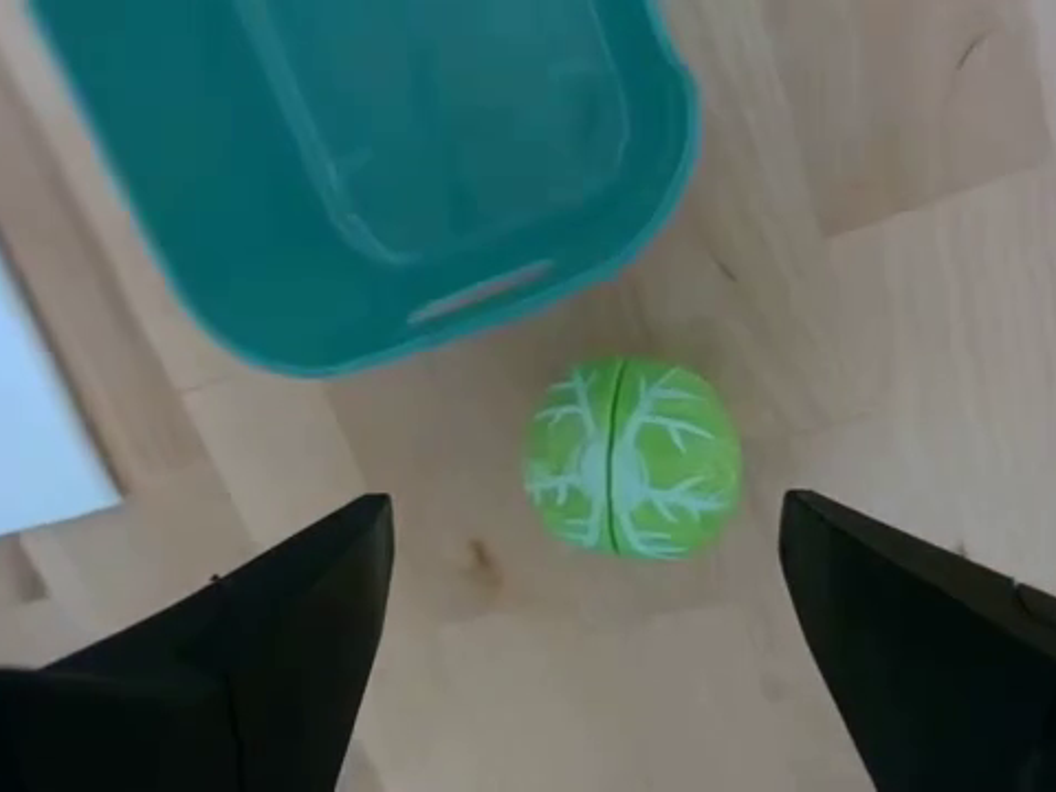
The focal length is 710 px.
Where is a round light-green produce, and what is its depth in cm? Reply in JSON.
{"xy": [632, 465], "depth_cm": 15.1}
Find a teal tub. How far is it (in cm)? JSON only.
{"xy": [403, 163], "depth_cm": 17.8}
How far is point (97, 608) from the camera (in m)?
0.26
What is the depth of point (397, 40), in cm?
16.9
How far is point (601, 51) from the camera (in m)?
0.16
